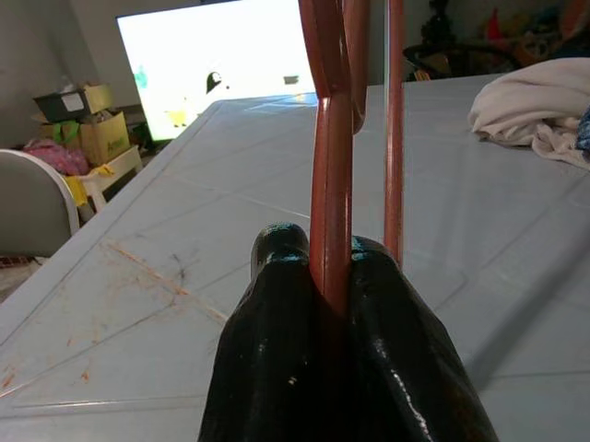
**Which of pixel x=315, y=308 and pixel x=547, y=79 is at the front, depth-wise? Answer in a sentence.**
Pixel x=315, y=308 and pixel x=547, y=79 differ in depth, and the closer of them is pixel x=315, y=308.

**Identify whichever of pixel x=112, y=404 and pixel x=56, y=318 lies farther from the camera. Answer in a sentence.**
Between pixel x=112, y=404 and pixel x=56, y=318, the greater distance from the camera belongs to pixel x=56, y=318.

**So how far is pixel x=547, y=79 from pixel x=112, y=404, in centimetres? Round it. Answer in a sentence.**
The actual distance between pixel x=547, y=79 and pixel x=112, y=404 is close to 45 cm.

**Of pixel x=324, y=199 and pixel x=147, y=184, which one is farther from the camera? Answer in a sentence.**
Depth comparison of pixel x=147, y=184 and pixel x=324, y=199: the farther is pixel x=147, y=184.

